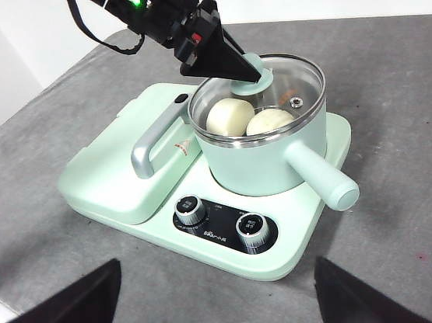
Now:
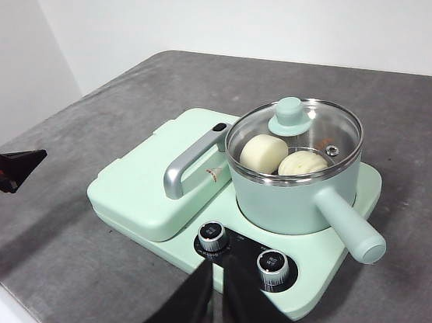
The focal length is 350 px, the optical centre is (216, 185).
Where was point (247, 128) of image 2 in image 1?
[209, 94]
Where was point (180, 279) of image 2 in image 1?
[166, 257]
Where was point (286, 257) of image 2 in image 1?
[264, 217]
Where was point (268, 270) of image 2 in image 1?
[248, 233]
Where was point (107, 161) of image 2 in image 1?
[76, 152]
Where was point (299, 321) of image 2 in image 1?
[286, 278]
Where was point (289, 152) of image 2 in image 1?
[255, 113]
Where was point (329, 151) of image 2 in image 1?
[293, 103]
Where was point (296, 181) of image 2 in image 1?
[265, 139]
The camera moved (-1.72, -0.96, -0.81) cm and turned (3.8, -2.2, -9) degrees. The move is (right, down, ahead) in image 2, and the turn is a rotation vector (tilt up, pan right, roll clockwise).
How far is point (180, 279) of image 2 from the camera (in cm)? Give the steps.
Match in image 1: (166, 257)
Lens distortion: small
With the camera's turn undone = (166, 257) rotated by (-3.8, 2.2, 9) degrees = (166, 273)
Disparity in x = 166 - 180 = -14 px
Pixels from centre = 166 - 216 = -50 px
Depth = (focal length * move right - pixels from centre * move ahead) / disparity = (350 * (-1.72) - (-50) * (-0.81)) / (-14) = (-602 - 40.5) / (-14) = -642.5 / (-14) = 45.9 cm
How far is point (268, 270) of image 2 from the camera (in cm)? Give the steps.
Match in image 1: (248, 233)
Lens distortion: small
With the camera's turn undone = (248, 233) rotated by (-3.8, 2.2, 9) degrees = (252, 263)
Disparity in x = 252 - 268 = -16 px
Pixels from centre = 252 - 216 = 36 px
Depth = (focal length * move right - pixels from centre * move ahead) / disparity = (350 * (-1.72) - 36 * (-0.81)) / (-16) = (-602 - (-29.16)) / (-16) = -572.84 / (-16) = 35.8 cm
